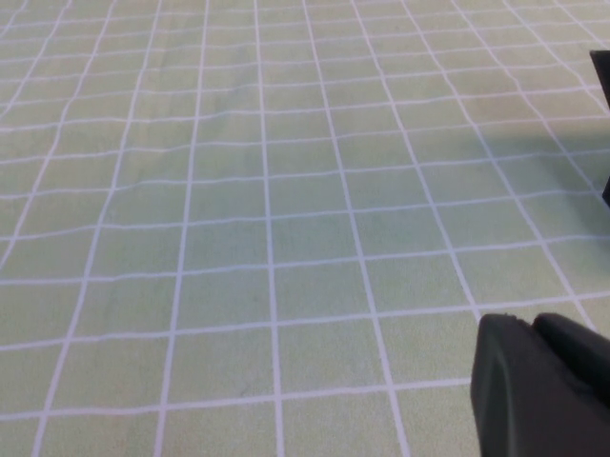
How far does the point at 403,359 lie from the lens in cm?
26.0

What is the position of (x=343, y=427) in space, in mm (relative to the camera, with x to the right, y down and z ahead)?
(17, 78, 237)

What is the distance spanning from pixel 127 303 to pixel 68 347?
35 millimetres

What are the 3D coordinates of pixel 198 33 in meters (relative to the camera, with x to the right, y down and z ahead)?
(-0.096, -0.190, 0.542)

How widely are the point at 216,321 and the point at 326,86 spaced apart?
245mm

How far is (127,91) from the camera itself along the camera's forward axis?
1.517 ft

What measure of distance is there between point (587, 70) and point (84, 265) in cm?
39.6

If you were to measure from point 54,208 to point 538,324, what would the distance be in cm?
31.7

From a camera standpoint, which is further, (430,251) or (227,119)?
(227,119)

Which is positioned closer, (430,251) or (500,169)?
(430,251)

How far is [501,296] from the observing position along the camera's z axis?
0.286 meters

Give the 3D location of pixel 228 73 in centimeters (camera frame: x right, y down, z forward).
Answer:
(-6.1, -13.5, 47.9)

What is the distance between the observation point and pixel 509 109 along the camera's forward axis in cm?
41.5

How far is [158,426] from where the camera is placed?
24.1 centimetres

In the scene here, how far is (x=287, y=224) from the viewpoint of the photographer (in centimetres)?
33.3

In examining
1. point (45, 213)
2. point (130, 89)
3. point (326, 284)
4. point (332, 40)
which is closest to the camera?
point (326, 284)

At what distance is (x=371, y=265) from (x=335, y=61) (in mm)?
244

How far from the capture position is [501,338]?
0.099m

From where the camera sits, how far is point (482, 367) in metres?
0.108

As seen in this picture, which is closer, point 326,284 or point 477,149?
point 326,284

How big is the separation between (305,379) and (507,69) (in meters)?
0.328

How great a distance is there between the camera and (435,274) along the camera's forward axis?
0.298 m

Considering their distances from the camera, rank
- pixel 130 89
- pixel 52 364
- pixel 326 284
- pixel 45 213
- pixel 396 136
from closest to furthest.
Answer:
pixel 52 364 → pixel 326 284 → pixel 45 213 → pixel 396 136 → pixel 130 89
